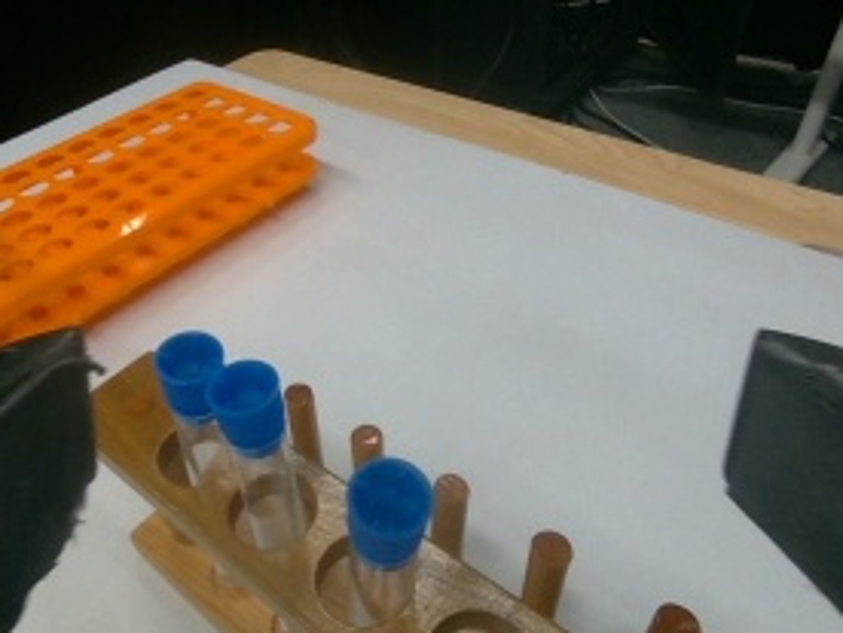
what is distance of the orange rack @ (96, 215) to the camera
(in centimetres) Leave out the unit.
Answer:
35.6
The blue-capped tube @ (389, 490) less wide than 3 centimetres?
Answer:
yes
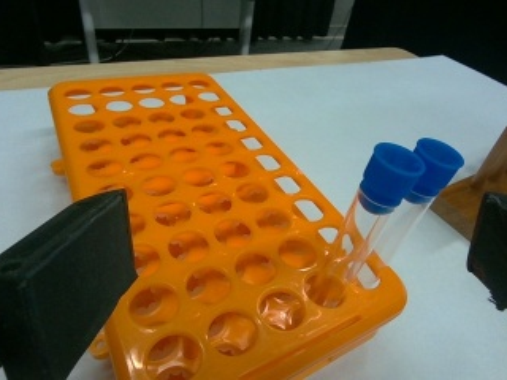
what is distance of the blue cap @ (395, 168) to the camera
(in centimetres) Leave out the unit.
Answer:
10.0
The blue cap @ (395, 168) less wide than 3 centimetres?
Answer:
yes
